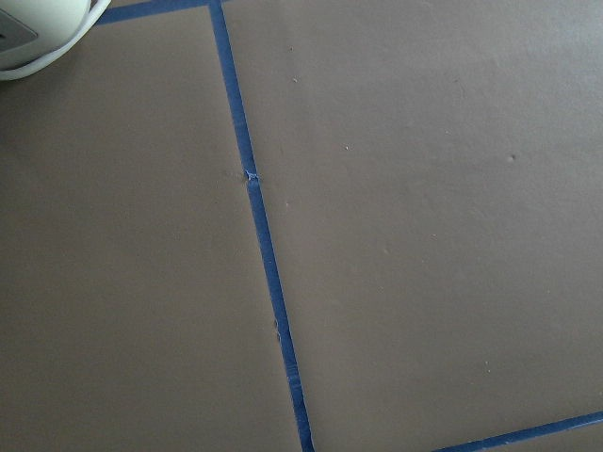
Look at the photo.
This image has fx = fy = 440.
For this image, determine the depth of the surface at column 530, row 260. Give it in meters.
The surface at column 530, row 260 sits about 0.358 meters away.
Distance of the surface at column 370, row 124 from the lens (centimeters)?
I'd estimate 33.7 centimeters.
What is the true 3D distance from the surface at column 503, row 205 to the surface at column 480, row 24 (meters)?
About 0.141 meters.
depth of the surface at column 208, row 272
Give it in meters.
Around 0.340 meters.
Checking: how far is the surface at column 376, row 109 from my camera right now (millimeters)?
Estimated at 336 millimeters.
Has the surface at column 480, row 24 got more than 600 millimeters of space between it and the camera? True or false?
false
